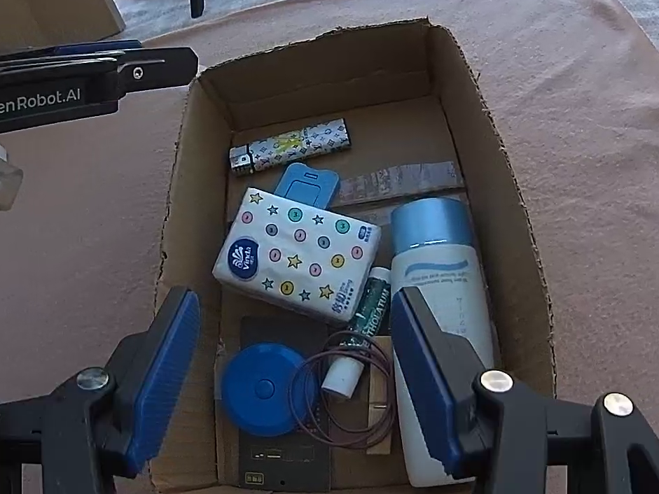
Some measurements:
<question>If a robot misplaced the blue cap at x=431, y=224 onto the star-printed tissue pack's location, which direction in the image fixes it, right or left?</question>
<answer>right</answer>
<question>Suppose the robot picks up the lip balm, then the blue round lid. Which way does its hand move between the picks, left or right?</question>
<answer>left</answer>
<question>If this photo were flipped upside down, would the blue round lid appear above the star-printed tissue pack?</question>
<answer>yes</answer>
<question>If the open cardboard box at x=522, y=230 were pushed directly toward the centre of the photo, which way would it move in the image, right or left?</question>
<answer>left</answer>
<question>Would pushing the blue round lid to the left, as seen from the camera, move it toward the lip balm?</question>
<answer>no</answer>
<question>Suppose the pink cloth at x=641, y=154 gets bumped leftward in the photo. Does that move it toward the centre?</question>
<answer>yes</answer>
